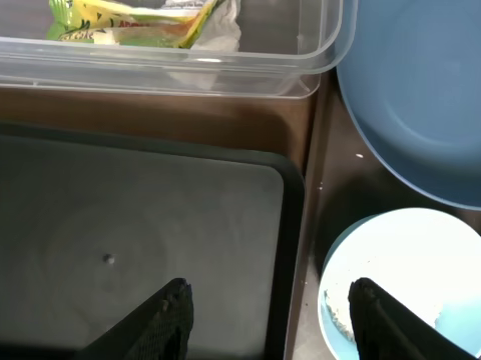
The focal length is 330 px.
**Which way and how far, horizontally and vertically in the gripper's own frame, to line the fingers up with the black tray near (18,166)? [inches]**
7.2 inches left, 0.9 inches down

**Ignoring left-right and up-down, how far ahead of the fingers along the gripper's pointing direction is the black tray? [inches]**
5.6 inches

